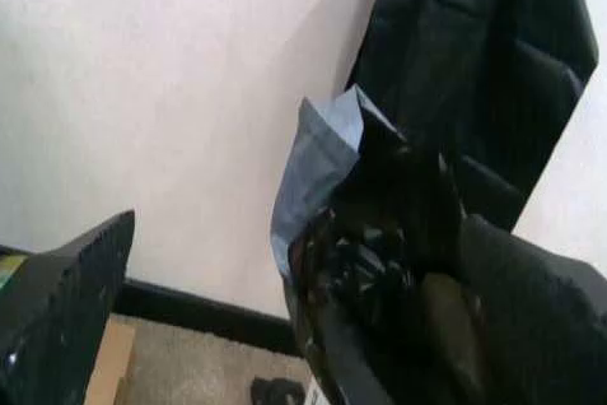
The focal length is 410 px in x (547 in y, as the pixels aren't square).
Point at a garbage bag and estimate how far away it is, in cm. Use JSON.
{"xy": [477, 57], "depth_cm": 45.2}
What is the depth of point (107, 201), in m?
0.552
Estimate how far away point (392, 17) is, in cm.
42.5
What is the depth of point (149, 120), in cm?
51.4
